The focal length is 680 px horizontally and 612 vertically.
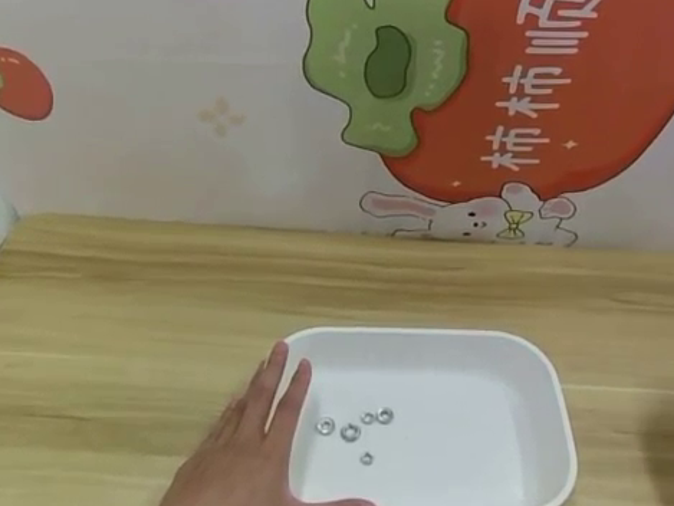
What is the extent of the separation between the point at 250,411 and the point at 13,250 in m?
0.355

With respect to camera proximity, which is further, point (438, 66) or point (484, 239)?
point (484, 239)

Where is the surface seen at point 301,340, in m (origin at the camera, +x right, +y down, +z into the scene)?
(-0.030, 0.083, 0.604)

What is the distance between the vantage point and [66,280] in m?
0.703

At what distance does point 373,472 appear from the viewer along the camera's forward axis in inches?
22.98

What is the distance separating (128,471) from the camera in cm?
58.9

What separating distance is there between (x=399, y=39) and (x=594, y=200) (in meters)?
0.306

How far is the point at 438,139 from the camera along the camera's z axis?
613 mm

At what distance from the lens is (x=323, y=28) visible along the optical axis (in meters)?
0.515

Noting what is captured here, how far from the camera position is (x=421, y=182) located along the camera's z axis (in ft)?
2.185

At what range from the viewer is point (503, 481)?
574mm

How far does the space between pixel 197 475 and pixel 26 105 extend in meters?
0.383

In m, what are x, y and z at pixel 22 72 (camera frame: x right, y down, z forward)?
(-0.270, -0.173, 0.577)

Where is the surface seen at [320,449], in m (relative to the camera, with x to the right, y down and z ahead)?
(-0.013, 0.180, 0.598)

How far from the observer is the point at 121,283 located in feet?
2.285

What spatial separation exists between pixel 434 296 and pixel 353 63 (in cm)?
29.1

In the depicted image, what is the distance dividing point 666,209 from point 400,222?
0.279m

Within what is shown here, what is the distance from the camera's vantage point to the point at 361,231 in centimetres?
75.9

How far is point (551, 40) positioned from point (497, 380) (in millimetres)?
335
